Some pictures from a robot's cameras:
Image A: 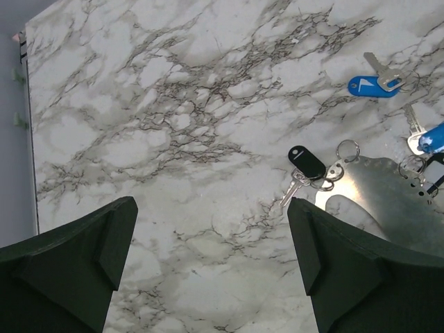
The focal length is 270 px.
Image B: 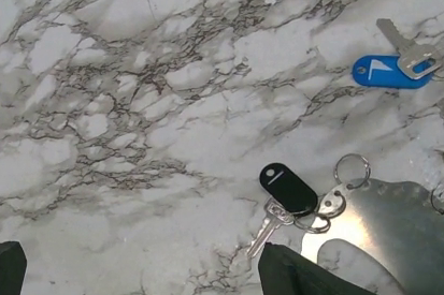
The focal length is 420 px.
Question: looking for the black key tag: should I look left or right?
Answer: right

